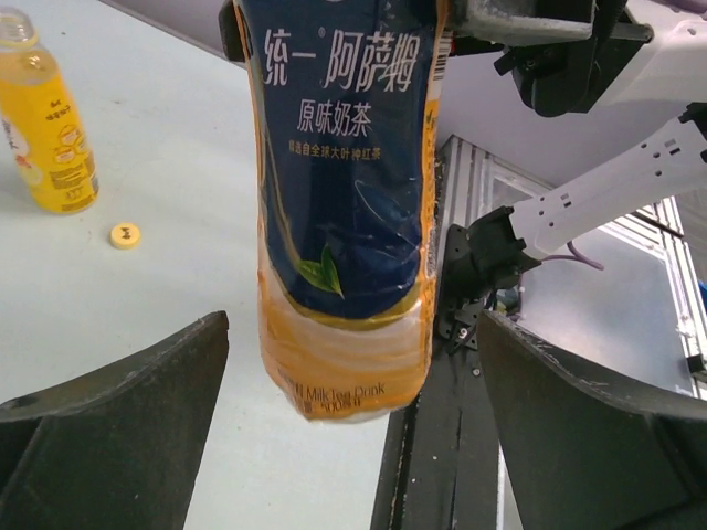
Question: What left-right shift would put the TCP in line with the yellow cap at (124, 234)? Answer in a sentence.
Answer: Seen from the wrist camera, the yellow cap at (124, 234) is offset from the fingertips by 26.3 cm to the left.

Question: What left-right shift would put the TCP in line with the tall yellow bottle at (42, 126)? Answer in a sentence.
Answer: Seen from the wrist camera, the tall yellow bottle at (42, 126) is offset from the fingertips by 27.6 cm to the left.

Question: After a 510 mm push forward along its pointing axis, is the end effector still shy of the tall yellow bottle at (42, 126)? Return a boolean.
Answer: False

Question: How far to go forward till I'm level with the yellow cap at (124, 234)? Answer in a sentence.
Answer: Moving straight along its axis, the tool tip reaches the level of the yellow cap at (124, 234) after 26.0 cm.

